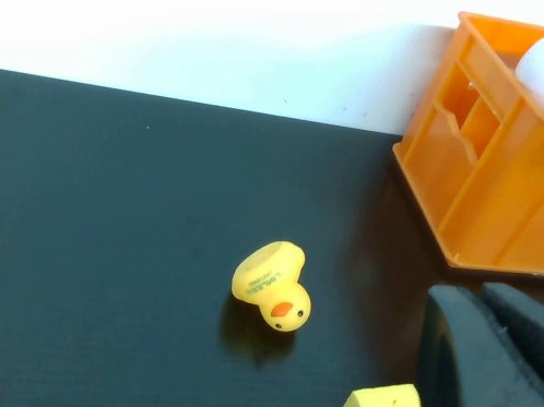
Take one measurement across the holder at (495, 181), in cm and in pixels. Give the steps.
Physical size ≈ 19.4 cm
Opposite edges: (481, 14), (481, 270)
Size in the image = 270 - 14 = 256 px
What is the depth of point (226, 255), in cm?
44.1
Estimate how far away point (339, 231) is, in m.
0.488
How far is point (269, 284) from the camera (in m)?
0.380
